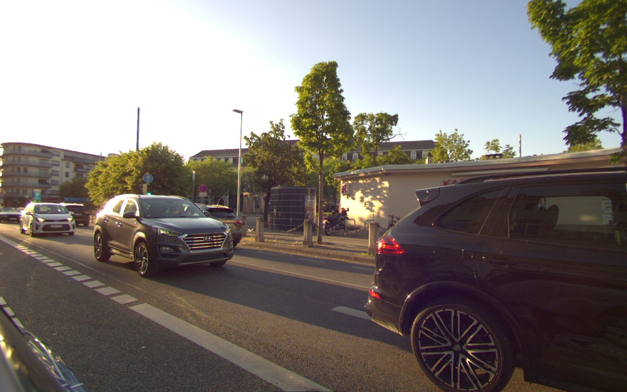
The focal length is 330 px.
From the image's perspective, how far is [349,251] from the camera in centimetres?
1123

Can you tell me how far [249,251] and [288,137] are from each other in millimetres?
14579

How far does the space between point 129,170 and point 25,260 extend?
80.8 ft

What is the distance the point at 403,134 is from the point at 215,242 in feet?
77.1

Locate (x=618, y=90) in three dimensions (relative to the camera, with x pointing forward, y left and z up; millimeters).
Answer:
(7226, -6873, 2245)

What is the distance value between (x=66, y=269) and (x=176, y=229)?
3097 mm

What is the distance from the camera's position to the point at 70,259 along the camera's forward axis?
28.2 feet

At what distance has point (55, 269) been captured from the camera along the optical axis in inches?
283

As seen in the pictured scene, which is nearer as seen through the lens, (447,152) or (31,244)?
(31,244)

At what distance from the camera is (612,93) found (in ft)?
22.5

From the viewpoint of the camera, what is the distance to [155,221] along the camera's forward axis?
244 inches

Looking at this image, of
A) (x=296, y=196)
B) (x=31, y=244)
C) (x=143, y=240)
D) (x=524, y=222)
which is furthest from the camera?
(x=296, y=196)

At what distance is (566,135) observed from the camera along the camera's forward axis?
26.3ft

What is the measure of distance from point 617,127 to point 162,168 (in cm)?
3023

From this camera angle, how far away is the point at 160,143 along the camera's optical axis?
31.1 metres

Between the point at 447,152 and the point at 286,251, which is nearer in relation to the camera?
the point at 286,251

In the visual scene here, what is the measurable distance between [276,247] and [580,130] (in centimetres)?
982

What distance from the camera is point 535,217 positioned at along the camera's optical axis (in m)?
2.46

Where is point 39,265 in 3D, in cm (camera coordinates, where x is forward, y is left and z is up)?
(772, 637, -163)

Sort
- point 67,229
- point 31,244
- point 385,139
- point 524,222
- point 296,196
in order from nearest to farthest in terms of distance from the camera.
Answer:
point 524,222 < point 31,244 < point 67,229 < point 296,196 < point 385,139

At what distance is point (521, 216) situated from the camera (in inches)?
98.3

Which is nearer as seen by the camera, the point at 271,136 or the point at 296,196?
the point at 296,196

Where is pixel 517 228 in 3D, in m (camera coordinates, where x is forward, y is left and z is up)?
(2.47, -1.58, -0.25)
